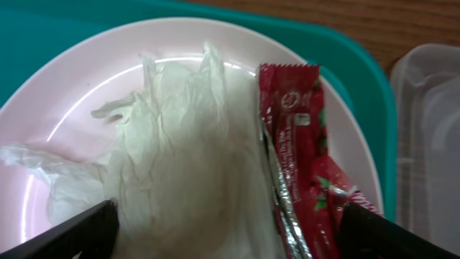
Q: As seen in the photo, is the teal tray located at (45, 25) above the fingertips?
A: Yes.
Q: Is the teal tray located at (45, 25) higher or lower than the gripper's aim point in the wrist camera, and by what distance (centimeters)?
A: In the gripper frame, the teal tray's up/down displacement from the approach line is 7.0 centimetres up.
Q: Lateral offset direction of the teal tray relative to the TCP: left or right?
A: Horizontally, the teal tray is offset from the gripper to the left.
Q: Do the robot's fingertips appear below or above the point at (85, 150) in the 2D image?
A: The robot's fingertips appear below the point at (85, 150) in the 2D image.
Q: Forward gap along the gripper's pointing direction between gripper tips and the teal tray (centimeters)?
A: The gripper's remaining advance to be level with the teal tray is 7.8 centimetres.
